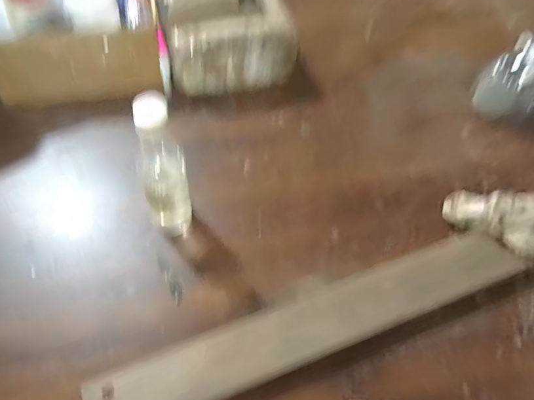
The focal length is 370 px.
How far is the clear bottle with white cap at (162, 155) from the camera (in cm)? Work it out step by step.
Endpoints: (151, 91), (172, 237)
Physical size ≈ 20.0 cm
Apparent size = √((172 - 151)² + (237 - 91)²) = 148 px
Distance from the camera = focal length · physical size / apparent size = 370 · 20.0 / 148 = 50.0 cm
